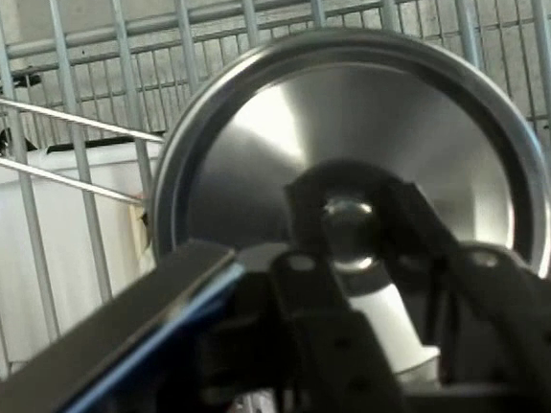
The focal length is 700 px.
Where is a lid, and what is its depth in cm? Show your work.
Position in the image: (343, 94)
Opposite edges: (168, 139), (540, 155)
Size in the image = √((540 − 168)² + (155 − 139)²) = 372 px
True size ≈ 9.8 cm
Depth = focal length × true size / size in the image = 700 × 9.8 / 372 = 18.4 cm
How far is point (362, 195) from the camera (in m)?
0.170
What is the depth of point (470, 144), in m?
0.188
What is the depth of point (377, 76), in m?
0.188
